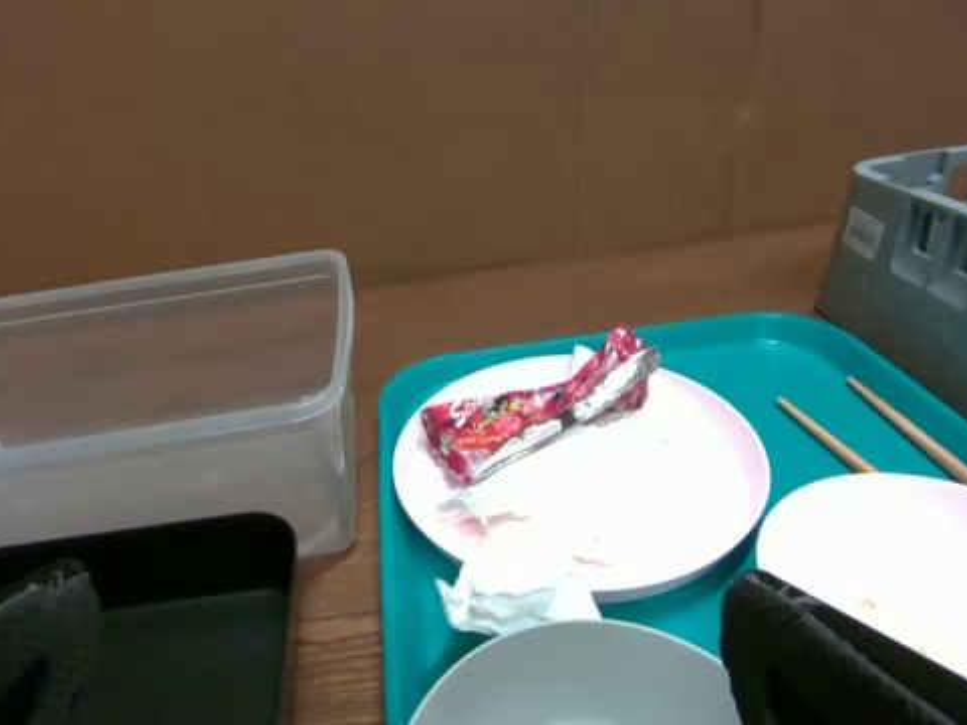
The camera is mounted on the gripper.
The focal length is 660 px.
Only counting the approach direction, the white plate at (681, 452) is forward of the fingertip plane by 22.2 centimetres.
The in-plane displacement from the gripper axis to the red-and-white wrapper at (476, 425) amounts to 3.5 centimetres right and 11.3 centimetres down.
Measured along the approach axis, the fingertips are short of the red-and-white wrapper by 23.3 centimetres.
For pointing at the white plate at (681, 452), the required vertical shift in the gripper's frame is down.
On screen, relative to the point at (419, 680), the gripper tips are higher.
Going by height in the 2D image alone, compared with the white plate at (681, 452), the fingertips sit lower.
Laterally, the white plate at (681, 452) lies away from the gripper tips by 14.4 centimetres right.
